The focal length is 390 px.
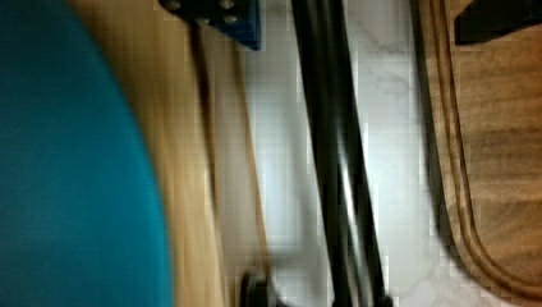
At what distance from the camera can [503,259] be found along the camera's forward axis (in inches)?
8.93

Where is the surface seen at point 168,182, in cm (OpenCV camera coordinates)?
(-3.4, 1.0, 12.3)

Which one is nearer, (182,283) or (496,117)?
(182,283)

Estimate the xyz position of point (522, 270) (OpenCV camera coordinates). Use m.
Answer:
(0.140, 0.069, 0.226)

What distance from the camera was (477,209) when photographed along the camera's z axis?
0.229 m

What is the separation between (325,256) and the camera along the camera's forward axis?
0.814ft

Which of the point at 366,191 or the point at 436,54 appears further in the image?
the point at 436,54

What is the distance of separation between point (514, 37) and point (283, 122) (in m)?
0.143

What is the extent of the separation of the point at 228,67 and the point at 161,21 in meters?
0.091

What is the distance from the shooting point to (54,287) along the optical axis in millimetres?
119

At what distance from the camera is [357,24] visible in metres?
0.250

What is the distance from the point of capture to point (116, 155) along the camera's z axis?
0.107m

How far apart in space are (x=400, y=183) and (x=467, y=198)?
38 mm

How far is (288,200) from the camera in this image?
0.250 metres

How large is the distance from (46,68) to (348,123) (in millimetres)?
108

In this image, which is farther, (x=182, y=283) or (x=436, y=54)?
(x=436, y=54)

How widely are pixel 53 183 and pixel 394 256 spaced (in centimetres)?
19.9

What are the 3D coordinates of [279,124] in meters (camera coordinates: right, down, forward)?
(0.001, -0.016, 0.251)

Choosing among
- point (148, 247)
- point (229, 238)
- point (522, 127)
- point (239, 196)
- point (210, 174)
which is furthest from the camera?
point (522, 127)

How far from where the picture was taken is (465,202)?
0.230 meters

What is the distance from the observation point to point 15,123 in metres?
0.119

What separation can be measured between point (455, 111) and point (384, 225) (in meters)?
0.081

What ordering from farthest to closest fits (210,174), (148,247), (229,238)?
1. (229,238)
2. (210,174)
3. (148,247)
